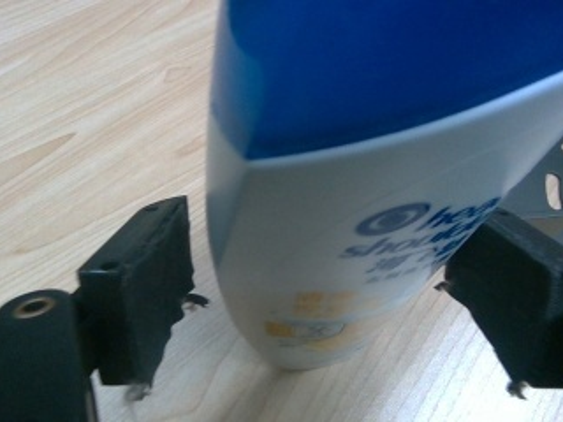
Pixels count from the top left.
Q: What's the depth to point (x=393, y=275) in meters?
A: 0.083 m.
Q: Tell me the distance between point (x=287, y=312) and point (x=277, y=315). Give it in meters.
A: 0.004 m.
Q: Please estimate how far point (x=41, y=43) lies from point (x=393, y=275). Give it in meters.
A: 0.287 m.
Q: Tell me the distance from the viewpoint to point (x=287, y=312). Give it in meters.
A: 0.096 m.
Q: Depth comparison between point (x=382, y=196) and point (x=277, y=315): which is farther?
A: Point (x=277, y=315).
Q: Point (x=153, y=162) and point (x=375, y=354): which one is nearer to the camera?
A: Point (x=375, y=354).
